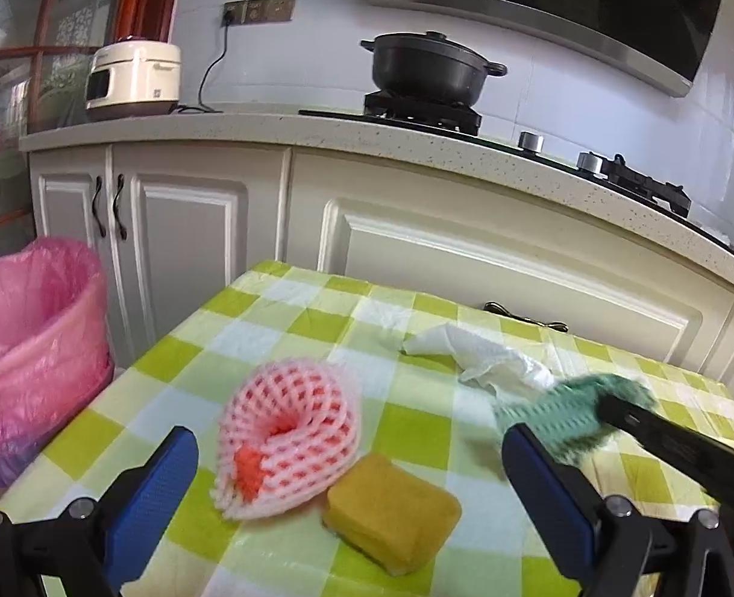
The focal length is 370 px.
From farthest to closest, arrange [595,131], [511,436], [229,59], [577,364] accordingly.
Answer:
[229,59], [595,131], [577,364], [511,436]

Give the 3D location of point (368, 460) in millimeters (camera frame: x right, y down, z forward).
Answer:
(1, 91, 195)

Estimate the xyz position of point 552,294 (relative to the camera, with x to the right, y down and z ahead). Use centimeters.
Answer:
(25.6, -0.9, 46.9)

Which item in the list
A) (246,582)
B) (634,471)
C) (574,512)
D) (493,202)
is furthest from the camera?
(493,202)

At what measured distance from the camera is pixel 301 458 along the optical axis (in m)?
0.167

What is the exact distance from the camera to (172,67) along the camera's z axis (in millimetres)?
779

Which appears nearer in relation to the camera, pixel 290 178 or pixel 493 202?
pixel 493 202

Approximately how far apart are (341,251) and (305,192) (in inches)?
3.85

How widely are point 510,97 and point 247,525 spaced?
1048 mm

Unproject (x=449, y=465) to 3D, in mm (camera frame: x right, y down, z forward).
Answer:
(59, 116, 239)

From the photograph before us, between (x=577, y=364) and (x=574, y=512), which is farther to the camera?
(x=577, y=364)

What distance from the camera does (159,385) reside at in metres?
0.260

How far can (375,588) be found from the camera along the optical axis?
15.1 cm

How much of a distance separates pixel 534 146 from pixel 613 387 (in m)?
0.391

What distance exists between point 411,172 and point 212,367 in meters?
0.326

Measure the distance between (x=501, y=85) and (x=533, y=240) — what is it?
2.118ft

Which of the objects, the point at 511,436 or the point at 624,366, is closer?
the point at 511,436

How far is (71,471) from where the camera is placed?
16.6 cm

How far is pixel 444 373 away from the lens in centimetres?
33.7

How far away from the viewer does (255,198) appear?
0.517 m

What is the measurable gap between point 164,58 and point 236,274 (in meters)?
0.710

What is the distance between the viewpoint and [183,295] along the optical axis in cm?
62.6

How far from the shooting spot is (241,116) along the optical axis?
44.3 centimetres
